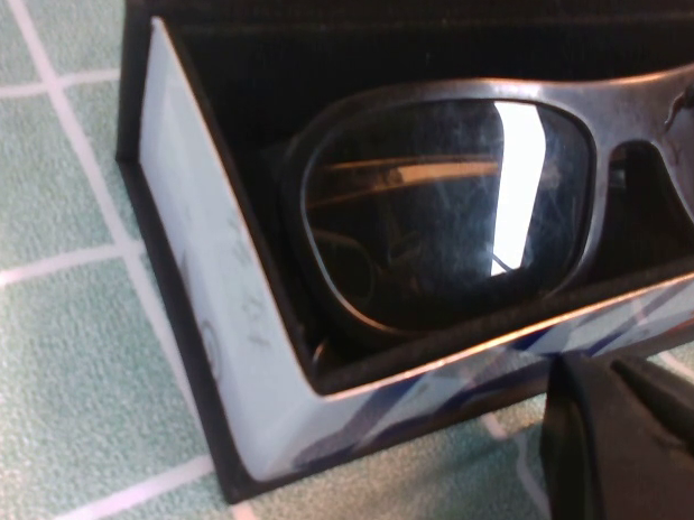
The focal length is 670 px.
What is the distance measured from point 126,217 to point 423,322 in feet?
0.20

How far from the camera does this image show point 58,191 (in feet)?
0.42

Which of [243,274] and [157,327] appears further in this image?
[157,327]

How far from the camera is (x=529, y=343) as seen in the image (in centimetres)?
9.3

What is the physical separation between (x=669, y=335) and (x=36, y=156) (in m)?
0.13

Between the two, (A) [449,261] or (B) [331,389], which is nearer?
(B) [331,389]

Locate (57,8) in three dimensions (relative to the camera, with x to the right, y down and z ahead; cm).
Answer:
(-6.4, -5.6, 15.2)

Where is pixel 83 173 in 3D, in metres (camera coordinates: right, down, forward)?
(-0.050, -0.017, 0.130)

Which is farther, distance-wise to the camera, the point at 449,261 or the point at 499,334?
the point at 449,261

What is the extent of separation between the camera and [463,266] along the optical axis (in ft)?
0.37

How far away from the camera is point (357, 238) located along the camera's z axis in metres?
0.11

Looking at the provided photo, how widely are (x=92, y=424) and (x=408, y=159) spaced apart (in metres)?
0.07

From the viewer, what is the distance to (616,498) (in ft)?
0.22

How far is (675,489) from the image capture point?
0.07 m

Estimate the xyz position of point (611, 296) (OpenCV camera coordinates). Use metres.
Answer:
(0.036, 0.005, 0.093)

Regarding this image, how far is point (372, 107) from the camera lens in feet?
0.35

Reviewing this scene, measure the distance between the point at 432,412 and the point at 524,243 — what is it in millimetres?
34

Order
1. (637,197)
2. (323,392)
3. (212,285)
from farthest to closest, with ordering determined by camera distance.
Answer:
(637,197)
(212,285)
(323,392)

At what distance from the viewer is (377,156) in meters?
0.11

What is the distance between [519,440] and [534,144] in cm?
5.4

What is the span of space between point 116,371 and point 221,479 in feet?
0.08

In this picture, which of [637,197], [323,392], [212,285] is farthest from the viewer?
[637,197]

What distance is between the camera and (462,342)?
8.4 centimetres
